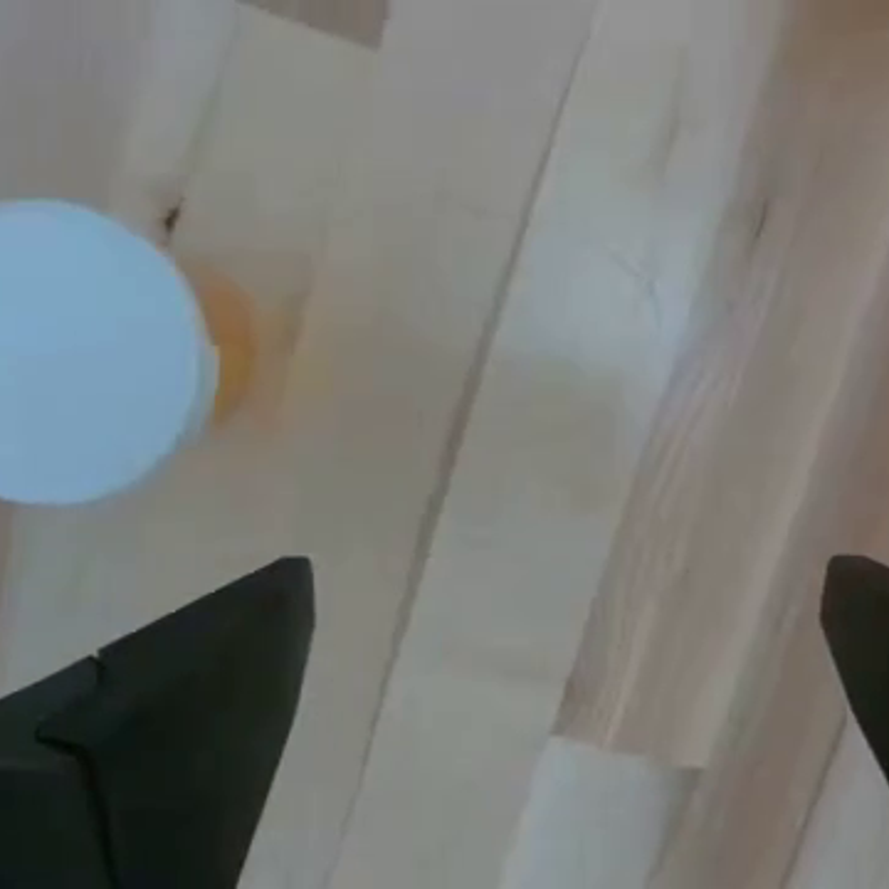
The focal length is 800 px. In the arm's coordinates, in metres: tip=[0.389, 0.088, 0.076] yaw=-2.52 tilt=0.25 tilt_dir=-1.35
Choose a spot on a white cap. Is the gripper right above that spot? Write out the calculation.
White cap: pixel (48, 351)
Going straight down, the gripper lands at: (504, 478)
Error right in the picture ≈ -0.075 m
Error up in the picture ≈ 0.031 m
Picture right, in the arm's axes = (cos(yaw), sin(yaw)) = (cos(-2.52), sin(-2.52)) = (-0.813, -0.582)
Picture up, in the arm's axes = (-sin(yaw), cos(yaw)) = (0.582, -0.813)
Move = error right × picture right + error up × picture up = -0.075 × (-0.813, -0.582) + 0.031 × (0.582, -0.813) = (0.079, 0.018) m
Target = tip + move = (0.389, 0.088) + (0.079, 0.018) = (0.468, 0.106) m
Length of the move = √(0.079² + 0.018²) = 0.081 m
Lined up (within 0.02 m)? 0.081 ≥ 0.02, so no
